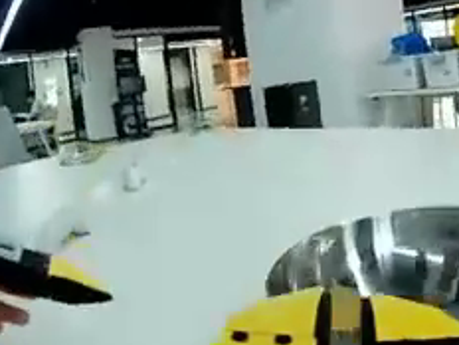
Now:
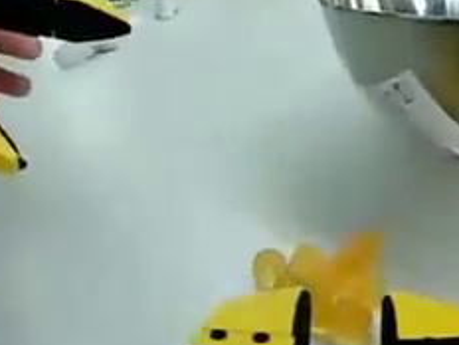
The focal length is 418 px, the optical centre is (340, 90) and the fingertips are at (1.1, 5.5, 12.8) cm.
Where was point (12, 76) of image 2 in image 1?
[13, 309]
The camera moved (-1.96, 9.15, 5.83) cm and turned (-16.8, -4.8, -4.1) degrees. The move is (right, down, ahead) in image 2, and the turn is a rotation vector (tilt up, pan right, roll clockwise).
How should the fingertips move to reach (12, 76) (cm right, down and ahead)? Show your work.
Same point in image 1: (13, 309)
Lens distortion: too large to triangulate
Estimated depth ≈ 21.3 cm
Right of the camera ≈ -21.6 cm
Down from the camera ≈ -0.9 cm
From the fingertips = (right, down, depth) − fingertips = (-21.6, -0.9, 21.3) − (1.1, 5.5, 12.8) = (-22.7, -6.4, 8.5) cm
Between the fingers? no
